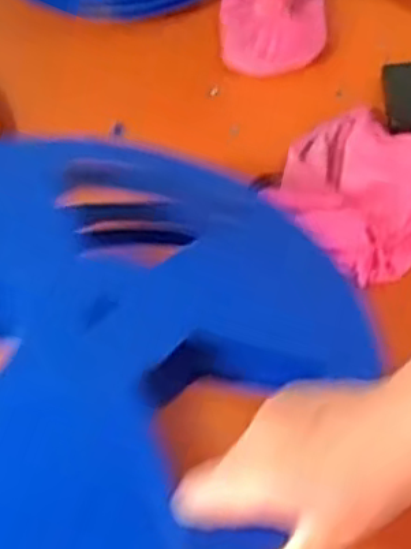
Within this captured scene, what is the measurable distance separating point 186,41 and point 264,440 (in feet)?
1.927

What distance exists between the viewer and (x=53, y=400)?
42.4 cm

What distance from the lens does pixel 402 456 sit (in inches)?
14.53

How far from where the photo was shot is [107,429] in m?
0.421

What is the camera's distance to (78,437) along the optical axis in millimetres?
413

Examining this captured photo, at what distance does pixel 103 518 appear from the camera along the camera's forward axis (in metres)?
0.393

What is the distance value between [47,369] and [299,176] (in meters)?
0.355

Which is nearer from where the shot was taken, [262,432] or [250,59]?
[262,432]

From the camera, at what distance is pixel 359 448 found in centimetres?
37.4

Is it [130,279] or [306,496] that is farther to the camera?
[130,279]

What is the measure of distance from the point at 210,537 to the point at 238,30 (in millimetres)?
517

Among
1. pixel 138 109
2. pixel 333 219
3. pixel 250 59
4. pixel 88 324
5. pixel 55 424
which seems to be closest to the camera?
pixel 55 424

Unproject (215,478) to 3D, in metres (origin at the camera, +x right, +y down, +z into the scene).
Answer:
(0.005, 0.092, 0.386)

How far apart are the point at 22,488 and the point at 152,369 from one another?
0.096 meters

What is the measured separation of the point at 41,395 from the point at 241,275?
6.63 inches

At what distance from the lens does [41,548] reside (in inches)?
15.04

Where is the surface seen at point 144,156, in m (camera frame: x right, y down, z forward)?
(-0.043, -0.084, 0.588)

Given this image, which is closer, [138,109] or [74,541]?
[74,541]

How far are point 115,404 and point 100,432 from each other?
0.063 ft

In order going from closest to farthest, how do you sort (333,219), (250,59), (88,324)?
(88,324)
(333,219)
(250,59)

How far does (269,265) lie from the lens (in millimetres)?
552

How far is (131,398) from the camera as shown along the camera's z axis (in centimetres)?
44.1

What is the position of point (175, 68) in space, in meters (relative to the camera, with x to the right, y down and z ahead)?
(-0.032, -0.221, 0.884)
